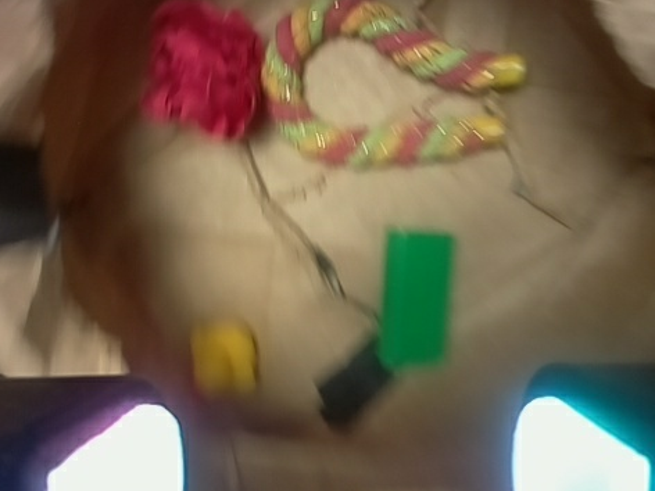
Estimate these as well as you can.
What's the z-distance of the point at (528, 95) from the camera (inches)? 7.7 inches
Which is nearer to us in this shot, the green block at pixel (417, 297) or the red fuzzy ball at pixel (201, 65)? the red fuzzy ball
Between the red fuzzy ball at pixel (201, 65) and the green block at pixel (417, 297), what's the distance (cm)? 13.3 centimeters
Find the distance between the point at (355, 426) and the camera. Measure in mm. 234 millimeters
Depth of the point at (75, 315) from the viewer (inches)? 6.3 inches
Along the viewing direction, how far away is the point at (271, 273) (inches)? 8.8 inches
